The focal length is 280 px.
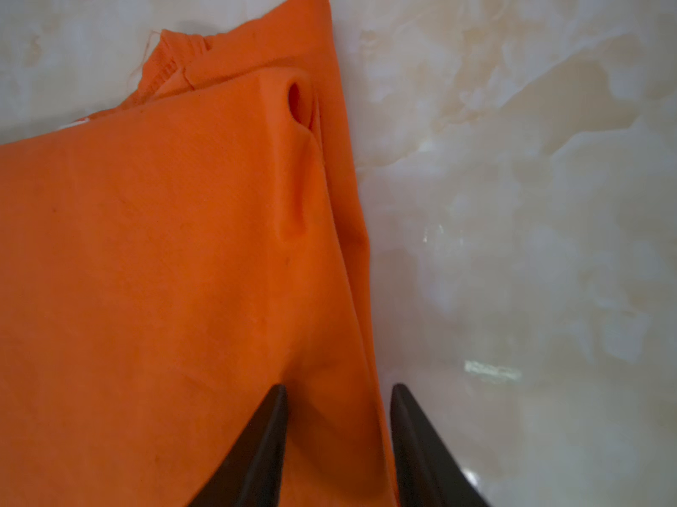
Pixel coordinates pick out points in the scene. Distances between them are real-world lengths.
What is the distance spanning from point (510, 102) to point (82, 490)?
22.1 centimetres

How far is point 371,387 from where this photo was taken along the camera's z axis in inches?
3.61

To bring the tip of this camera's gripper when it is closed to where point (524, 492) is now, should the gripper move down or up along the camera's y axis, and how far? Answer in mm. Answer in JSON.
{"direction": "down", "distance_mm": 39}

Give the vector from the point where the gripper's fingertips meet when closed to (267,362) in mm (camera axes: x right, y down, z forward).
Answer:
(-26, -13, 3)

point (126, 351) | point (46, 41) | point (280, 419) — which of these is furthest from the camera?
point (46, 41)

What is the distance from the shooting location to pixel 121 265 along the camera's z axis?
0.359 ft

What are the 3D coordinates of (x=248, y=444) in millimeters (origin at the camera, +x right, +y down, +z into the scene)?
(-22, 43, 70)

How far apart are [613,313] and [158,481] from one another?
17.8 centimetres

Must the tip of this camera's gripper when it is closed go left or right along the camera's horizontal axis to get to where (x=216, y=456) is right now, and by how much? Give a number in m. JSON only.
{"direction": "left", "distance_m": 0.045}

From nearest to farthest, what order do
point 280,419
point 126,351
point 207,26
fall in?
point 280,419, point 126,351, point 207,26

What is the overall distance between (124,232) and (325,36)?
10.2 cm

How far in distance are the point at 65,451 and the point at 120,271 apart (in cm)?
7.2

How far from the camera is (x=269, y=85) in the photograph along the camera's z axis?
0.308 ft

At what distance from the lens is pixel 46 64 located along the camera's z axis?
0.158 metres

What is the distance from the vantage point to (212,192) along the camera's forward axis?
0.101 metres

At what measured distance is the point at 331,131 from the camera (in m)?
0.103

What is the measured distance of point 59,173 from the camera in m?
0.113

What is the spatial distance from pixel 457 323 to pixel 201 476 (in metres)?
0.110

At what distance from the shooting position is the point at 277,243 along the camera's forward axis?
0.323ft

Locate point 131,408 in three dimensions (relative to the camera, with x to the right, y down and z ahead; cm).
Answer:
(-7.8, 5.4, 10.9)

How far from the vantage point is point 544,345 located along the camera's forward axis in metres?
0.110

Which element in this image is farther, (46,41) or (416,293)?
(46,41)

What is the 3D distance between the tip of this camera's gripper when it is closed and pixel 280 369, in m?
0.024

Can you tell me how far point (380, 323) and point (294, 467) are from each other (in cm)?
5.7

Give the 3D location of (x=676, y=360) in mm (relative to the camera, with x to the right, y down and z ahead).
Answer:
(120, 35, 101)

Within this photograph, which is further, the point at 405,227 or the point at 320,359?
the point at 405,227

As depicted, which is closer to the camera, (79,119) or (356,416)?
(356,416)
